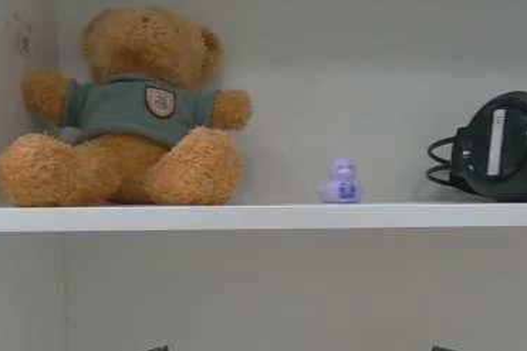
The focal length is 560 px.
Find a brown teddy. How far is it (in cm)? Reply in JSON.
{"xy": [154, 144], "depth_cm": 53.6}
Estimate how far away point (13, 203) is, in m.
0.45
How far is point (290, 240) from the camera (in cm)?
67.9
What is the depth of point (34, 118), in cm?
57.1
